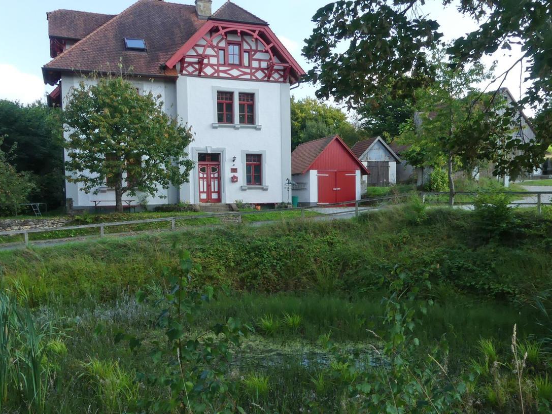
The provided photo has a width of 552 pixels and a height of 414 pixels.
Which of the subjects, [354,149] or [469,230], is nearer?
[469,230]

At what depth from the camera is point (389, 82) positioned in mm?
5414

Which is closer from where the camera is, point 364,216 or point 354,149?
point 364,216

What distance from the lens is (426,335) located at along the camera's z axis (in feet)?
19.8

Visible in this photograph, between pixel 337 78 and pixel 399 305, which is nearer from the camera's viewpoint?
pixel 399 305

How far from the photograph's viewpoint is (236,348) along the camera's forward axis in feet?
19.6

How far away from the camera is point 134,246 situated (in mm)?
11785

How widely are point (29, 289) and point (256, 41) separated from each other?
15795 mm

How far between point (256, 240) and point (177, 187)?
8.14 metres

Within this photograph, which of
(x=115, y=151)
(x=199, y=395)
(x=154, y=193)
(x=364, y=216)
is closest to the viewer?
(x=199, y=395)

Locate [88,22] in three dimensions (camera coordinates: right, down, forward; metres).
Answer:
(-9.10, -8.97, 24.04)

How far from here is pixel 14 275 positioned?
33.6ft

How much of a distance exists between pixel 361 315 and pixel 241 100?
16908 mm

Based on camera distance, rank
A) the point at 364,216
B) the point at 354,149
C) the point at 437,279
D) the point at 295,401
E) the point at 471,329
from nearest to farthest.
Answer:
1. the point at 295,401
2. the point at 471,329
3. the point at 437,279
4. the point at 364,216
5. the point at 354,149

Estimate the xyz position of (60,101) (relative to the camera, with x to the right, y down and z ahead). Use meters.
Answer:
(-9.31, -4.58, 21.53)

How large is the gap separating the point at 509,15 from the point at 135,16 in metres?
22.9

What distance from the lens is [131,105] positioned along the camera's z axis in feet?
55.8

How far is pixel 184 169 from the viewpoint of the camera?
20.1m

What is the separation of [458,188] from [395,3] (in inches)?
764

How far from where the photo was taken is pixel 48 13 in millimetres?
23558

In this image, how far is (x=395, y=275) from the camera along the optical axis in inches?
408

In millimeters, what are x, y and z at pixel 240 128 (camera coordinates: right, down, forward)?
(-1594, -3520, 21988)

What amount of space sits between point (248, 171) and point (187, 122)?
138 inches
